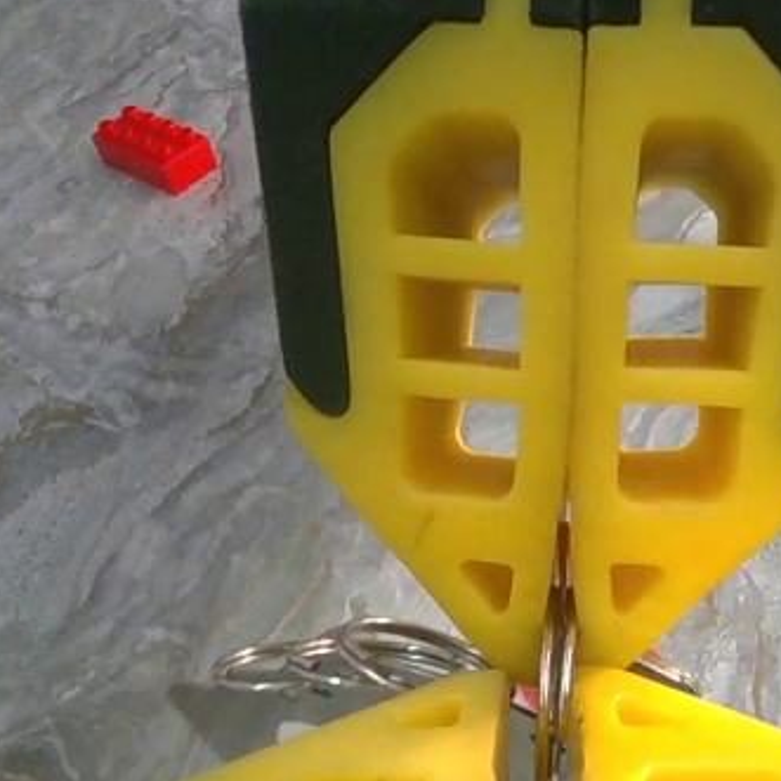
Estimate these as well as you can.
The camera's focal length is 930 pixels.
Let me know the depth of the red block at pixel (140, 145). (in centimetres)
48.9 cm.
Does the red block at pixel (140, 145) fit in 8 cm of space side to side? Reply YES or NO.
YES.
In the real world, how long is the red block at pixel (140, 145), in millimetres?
67 mm.
